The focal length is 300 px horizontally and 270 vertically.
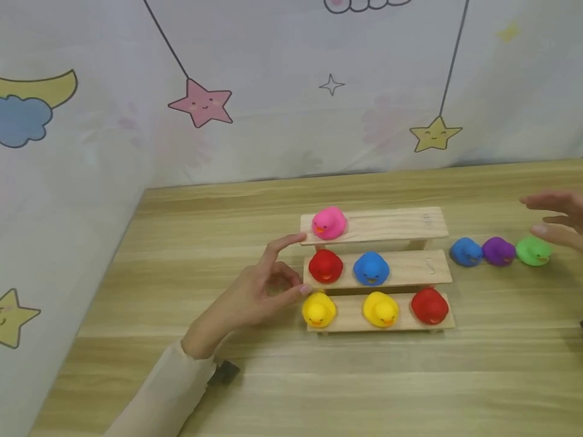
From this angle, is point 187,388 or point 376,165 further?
point 376,165

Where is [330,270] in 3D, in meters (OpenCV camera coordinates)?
(0.052, 0.075, 0.383)

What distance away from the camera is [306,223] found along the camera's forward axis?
426mm

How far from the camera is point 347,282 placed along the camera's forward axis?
405mm

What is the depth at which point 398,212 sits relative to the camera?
416mm

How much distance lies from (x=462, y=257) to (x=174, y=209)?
1.822 ft

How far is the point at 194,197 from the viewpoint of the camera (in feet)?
2.148

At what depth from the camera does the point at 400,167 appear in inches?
24.26

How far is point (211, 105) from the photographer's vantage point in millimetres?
517

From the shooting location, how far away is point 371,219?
0.415 meters

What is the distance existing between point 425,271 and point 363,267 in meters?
0.091

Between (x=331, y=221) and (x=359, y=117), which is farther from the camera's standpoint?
(x=359, y=117)

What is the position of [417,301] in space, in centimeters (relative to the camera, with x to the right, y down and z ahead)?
(17.1, 12.4, 38.9)

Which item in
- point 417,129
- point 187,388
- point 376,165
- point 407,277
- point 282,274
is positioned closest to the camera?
point 187,388

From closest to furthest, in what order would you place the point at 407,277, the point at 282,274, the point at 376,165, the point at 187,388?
the point at 187,388
the point at 407,277
the point at 282,274
the point at 376,165

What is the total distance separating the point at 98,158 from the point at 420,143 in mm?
603

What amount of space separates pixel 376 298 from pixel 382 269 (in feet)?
0.169

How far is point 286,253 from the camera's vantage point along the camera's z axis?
54.3 centimetres

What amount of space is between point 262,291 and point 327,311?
91 millimetres

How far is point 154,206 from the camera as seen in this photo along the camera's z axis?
657mm

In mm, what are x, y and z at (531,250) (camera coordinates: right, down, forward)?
(367, 54, 428)

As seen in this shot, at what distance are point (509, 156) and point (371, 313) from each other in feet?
1.492

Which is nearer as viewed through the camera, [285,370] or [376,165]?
[285,370]
